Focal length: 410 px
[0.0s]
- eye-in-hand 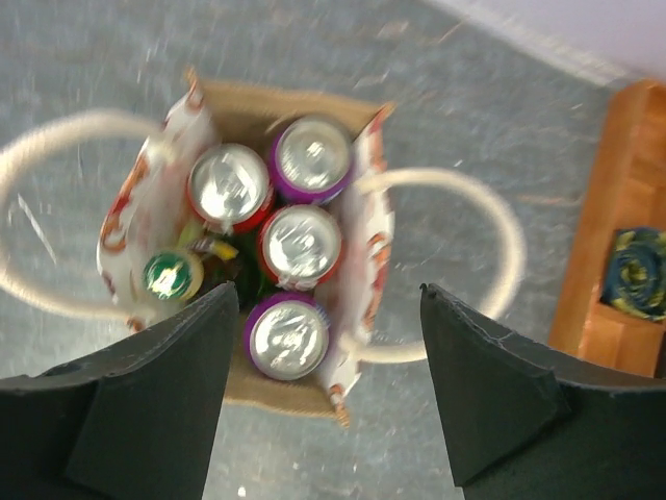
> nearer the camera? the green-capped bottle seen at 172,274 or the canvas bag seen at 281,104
the green-capped bottle
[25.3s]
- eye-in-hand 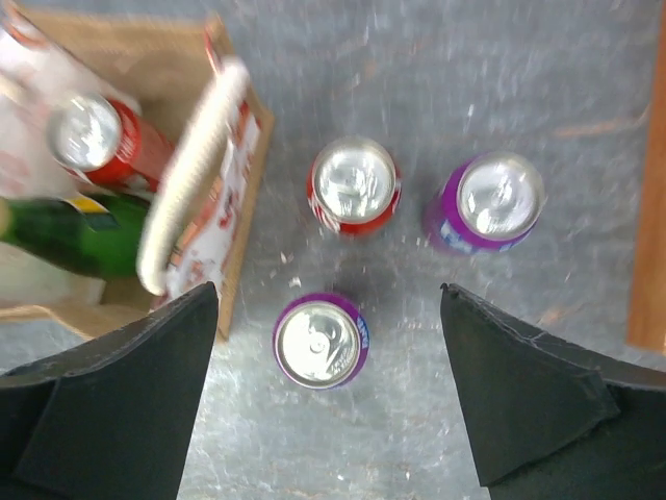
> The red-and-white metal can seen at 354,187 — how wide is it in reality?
around 6.0 cm
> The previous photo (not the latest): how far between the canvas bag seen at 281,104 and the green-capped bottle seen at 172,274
around 13.8 cm
